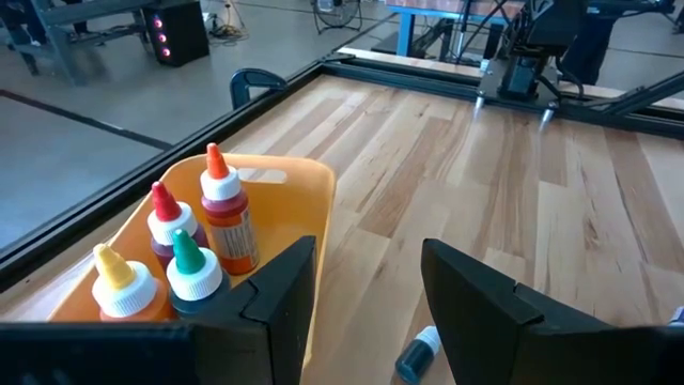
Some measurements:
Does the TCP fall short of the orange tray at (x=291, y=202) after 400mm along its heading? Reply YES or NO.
NO
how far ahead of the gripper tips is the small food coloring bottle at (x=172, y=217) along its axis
10.5cm
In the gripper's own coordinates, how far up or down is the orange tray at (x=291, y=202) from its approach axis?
down: 6.4cm
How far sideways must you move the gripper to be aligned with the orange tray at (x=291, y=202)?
left: 6.2cm
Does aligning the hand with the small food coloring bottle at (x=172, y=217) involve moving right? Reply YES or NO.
NO
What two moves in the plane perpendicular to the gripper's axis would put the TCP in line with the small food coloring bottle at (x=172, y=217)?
left: 12.0cm; down: 3.2cm
